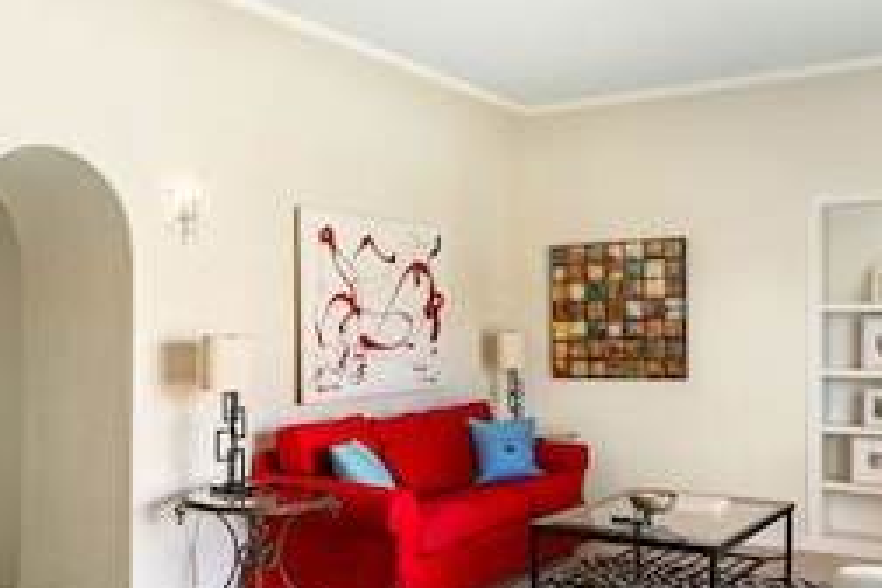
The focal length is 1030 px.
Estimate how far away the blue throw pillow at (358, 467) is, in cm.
494.9
